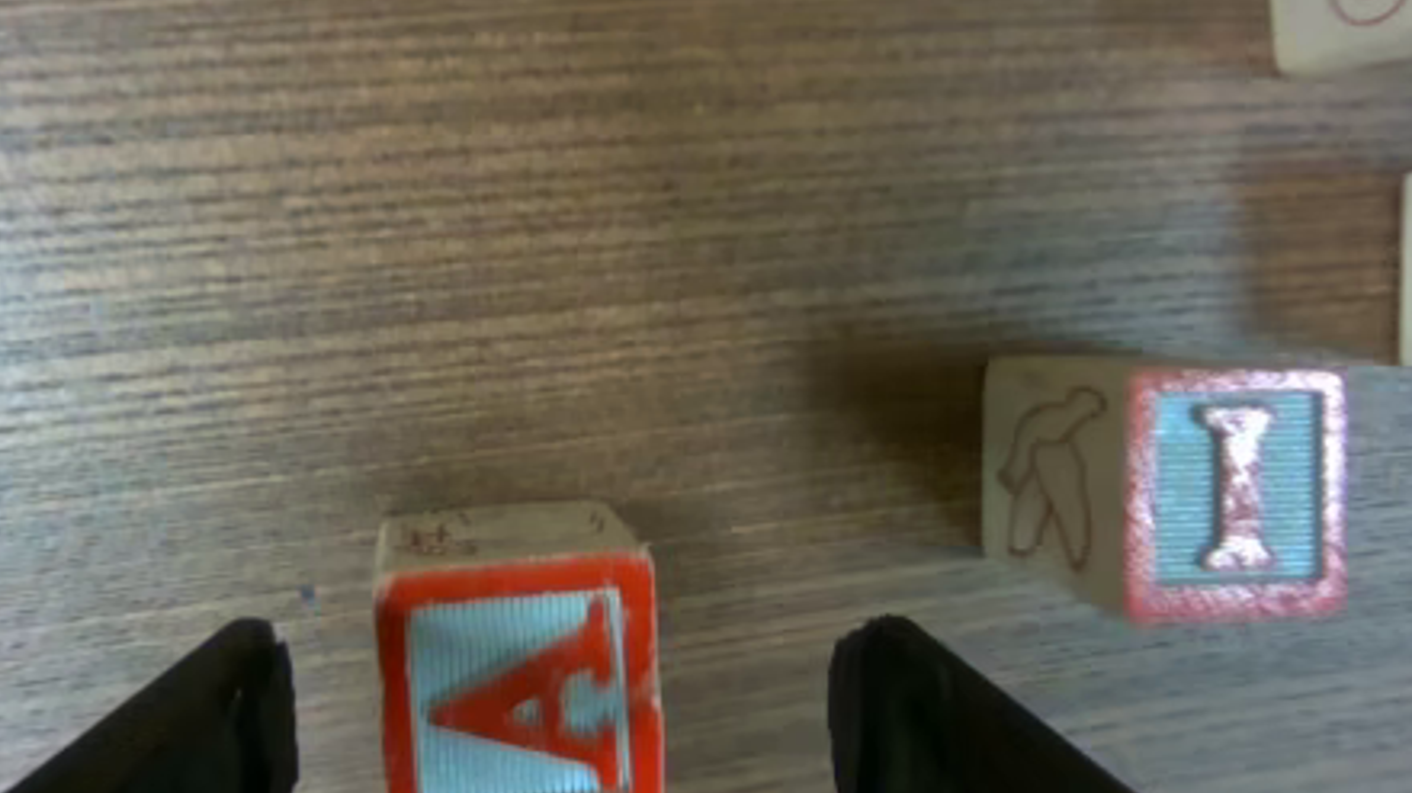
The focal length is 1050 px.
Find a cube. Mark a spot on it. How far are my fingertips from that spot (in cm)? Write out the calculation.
Where the fingertips would meet: at (571, 673), depth ≈ 9.5 cm
Cube: at (1166, 467), depth ≈ 12.1 cm
Forward = object depth - fingertip depth = 12.1 - 9.5 = 2.6 cm
Right of the fingertips ≈ 6.9 cm
Down from the fingertips ≈ -1.5 cm
Total distance = √(forward² + right² + down²) = √(2.6² + 6.9² + (-1.5)²) = 7.5 cm
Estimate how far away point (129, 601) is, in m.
0.13
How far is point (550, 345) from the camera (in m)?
0.14
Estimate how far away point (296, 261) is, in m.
0.14
